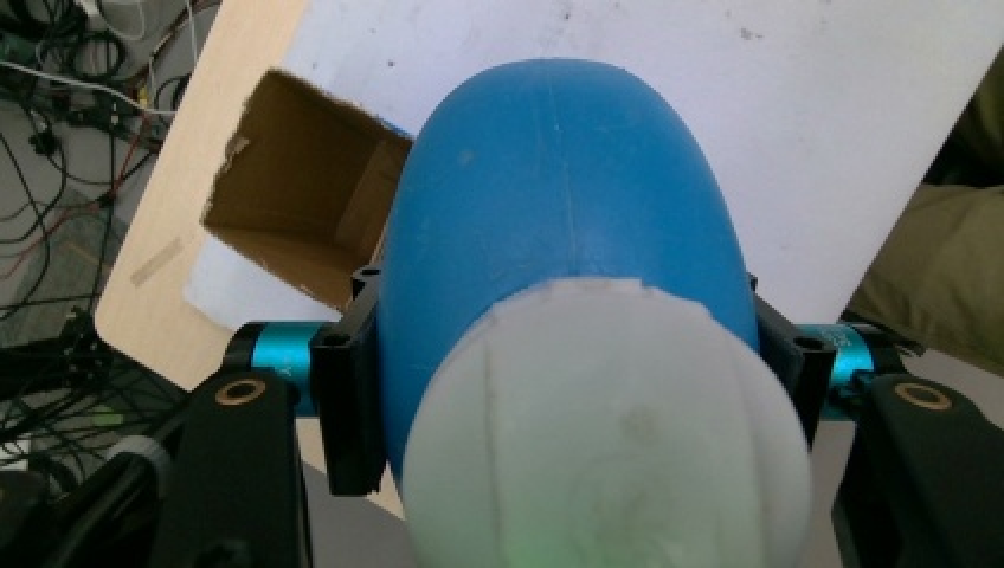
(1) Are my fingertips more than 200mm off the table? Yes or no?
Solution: yes
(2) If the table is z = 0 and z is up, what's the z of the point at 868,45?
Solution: It's 0mm up.
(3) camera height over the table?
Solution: The camera is at 424mm.
